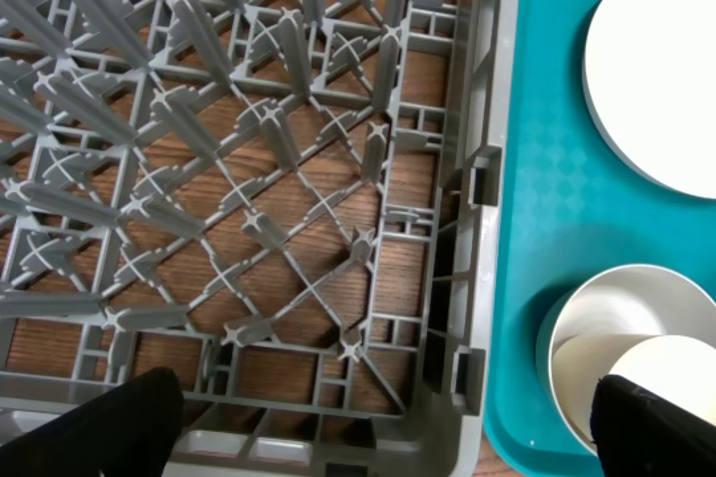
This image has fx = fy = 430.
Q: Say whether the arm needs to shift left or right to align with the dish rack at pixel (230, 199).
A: left
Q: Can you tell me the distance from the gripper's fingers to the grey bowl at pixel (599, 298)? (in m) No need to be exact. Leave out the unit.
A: 0.24
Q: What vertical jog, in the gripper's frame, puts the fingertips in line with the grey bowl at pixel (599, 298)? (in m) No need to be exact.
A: 0.09 down
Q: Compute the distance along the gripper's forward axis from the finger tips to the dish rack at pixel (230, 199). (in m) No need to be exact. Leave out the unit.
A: 0.18
